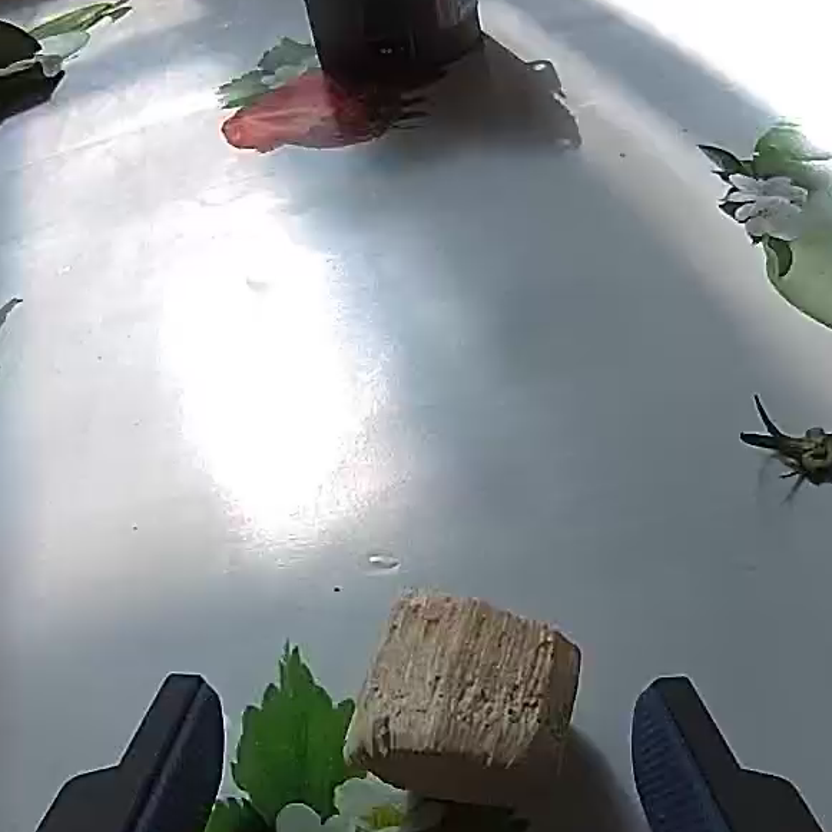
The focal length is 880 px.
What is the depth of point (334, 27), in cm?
26.0
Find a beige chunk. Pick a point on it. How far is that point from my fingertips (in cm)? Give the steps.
Where the fingertips would meet: pixel (428, 705), depth: about 12.9 cm
Beige chunk: pixel (463, 712), depth: about 10.0 cm
Forward = object depth - fingertip depth = 10.0 - 12.9 = -2.9 cm
Right of the fingertips: about 0.4 cm
Down from the fingertips: about -0.7 cm
Straight-line distance = sqrt(forward^2 + right^2 + down^2) = sqrt((-2.9)^2 + 0.4^2 + (-0.7)^2) = 3.0 cm
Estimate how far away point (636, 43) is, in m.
0.258
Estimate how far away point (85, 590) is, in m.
0.158
